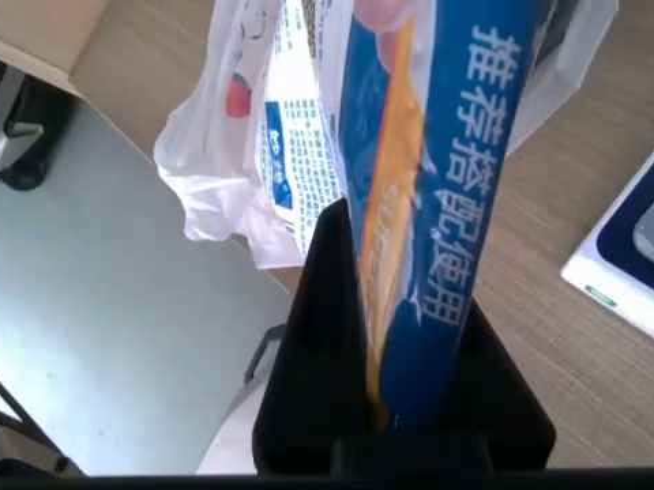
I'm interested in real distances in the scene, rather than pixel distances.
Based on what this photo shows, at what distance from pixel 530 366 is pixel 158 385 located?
1.294m

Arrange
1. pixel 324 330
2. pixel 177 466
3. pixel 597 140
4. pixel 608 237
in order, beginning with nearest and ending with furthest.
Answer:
pixel 324 330 → pixel 608 237 → pixel 597 140 → pixel 177 466

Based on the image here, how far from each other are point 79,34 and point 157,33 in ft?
0.423

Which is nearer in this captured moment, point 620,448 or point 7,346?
point 620,448

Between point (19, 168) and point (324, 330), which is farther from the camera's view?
point (19, 168)

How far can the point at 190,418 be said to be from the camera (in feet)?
4.210

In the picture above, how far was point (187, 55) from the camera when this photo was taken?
458 millimetres

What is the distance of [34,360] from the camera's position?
5.249 ft

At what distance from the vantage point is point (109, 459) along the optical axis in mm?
1376

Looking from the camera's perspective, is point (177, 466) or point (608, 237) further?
point (177, 466)

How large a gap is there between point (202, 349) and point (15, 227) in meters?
1.077

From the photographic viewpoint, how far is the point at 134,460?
1336 mm

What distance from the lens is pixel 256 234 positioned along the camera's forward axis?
276 mm

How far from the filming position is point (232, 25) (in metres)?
0.267

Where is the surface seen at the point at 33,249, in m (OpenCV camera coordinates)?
(-1.131, 0.018, 1.714)

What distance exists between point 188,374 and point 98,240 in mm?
615

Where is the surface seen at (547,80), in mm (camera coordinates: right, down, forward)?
(137, -102, 275)

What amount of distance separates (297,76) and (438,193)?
83 millimetres

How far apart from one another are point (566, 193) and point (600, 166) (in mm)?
25

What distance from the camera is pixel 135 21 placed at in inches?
19.94

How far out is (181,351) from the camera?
1.334 meters

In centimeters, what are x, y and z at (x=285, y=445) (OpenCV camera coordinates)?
(-0.6, 2.9, 6.4)

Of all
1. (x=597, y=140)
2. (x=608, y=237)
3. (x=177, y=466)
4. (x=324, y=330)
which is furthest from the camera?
(x=177, y=466)
